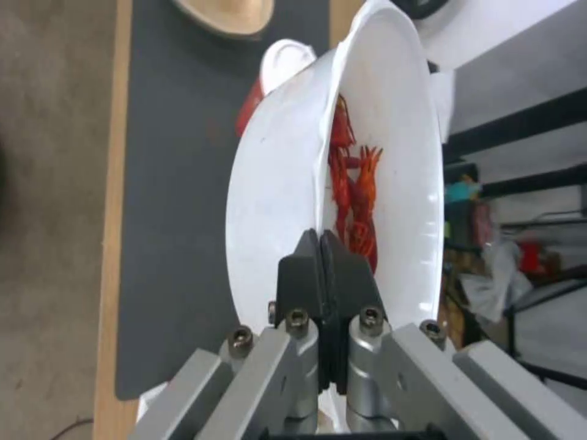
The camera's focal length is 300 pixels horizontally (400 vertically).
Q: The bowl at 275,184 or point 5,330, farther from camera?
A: point 5,330
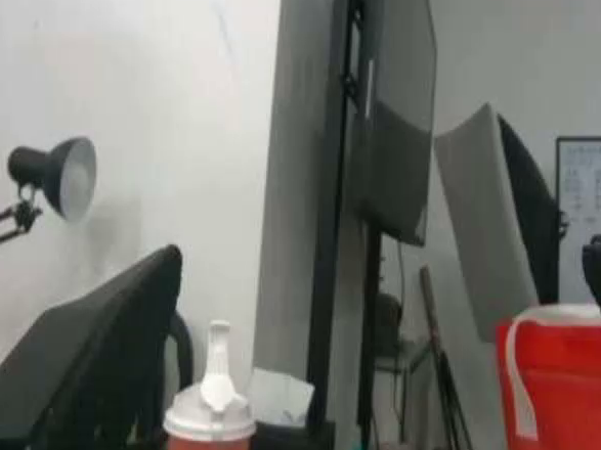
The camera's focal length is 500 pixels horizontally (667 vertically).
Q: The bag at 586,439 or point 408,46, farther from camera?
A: point 408,46
